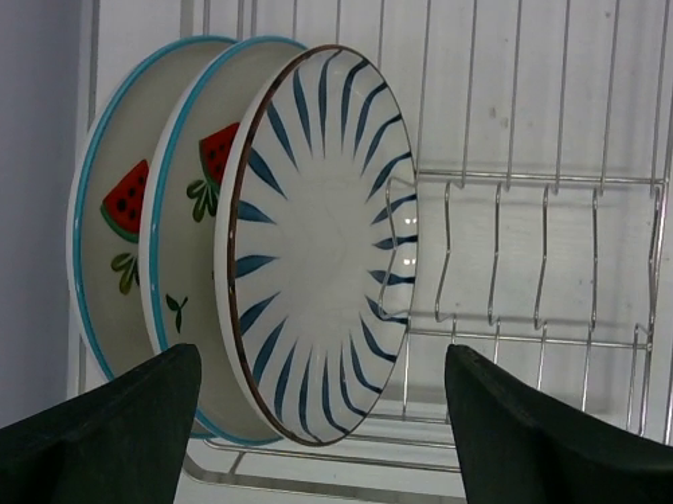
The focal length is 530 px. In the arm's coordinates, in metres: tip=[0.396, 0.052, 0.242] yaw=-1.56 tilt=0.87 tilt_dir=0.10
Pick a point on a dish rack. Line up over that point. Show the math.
Dish rack: pixel (586, 208)
Spot straight below the gripper: (362, 317)
Error right in the image ≈ 0.153 m
Error up in the image ≈ 0.072 m
Image right, in the arm's axes = (cos(yaw), sin(yaw)) = (cos(-1.56), sin(-1.56)) = (0.011, -1.000)
Image up, in the arm's axes = (-sin(yaw), cos(yaw)) = (1.000, 0.011)
Move = error right × image right + error up × image up = 0.153 × (0.011, -1.000) + 0.072 × (1.000, 0.011) = (0.074, -0.152) m
Target = tip + move = (0.396, 0.052) + (0.074, -0.152) = (0.470, -0.100) m
Length of the move = √(0.074² + (-0.152)²) = 0.169 m
Lined up before the move (within 0.02 m)? 0.169 ≥ 0.02, so no
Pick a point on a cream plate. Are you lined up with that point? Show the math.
Cream plate: pixel (102, 230)
Spot straight below the gripper: (362, 317)
Error right in the image ≈ -0.095 m
Error up in the image ≈ 0.043 m
Image right, in the arm's axes = (cos(yaw), sin(yaw)) = (cos(-1.56), sin(-1.56)) = (0.011, -1.000)
Image up, in the arm's axes = (-sin(yaw), cos(yaw)) = (1.000, 0.011)
Move = error right × image right + error up × image up = -0.095 × (0.011, -1.000) + 0.043 × (1.000, 0.011) = (0.042, 0.095) m
Target = tip + move = (0.396, 0.052) + (0.042, 0.095) = (0.438, 0.147) m
Length of the move = √(0.042² + 0.095²) = 0.104 m
Lined up (within 0.02 m)? 0.104 ≥ 0.02, so no
